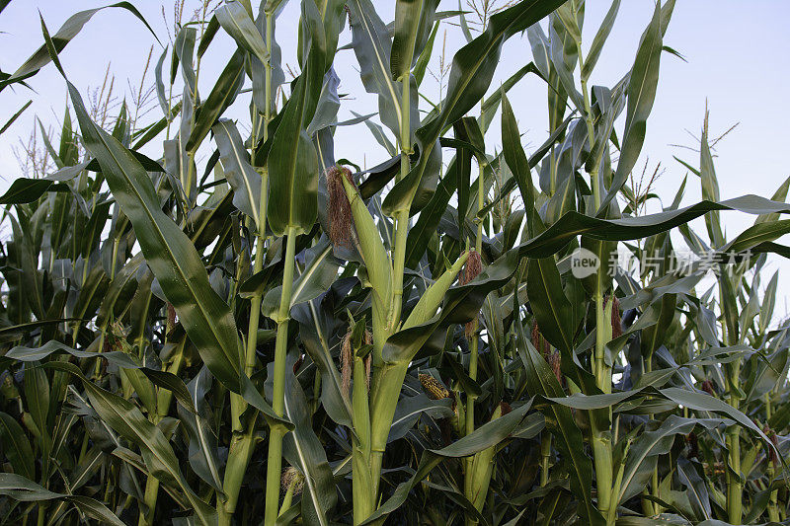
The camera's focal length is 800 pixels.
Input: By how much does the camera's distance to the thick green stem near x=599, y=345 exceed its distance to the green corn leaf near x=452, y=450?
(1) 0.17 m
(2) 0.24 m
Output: (2)
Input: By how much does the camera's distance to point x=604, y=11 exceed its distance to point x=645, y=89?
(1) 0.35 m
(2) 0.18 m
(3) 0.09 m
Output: (1)
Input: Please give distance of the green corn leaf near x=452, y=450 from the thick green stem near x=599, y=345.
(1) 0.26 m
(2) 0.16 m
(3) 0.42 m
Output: (3)
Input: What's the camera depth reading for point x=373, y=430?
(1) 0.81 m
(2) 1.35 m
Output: (2)
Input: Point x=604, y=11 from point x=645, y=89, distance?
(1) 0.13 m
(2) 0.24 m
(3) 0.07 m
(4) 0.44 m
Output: (4)
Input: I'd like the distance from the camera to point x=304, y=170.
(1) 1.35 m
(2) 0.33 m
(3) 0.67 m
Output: (1)
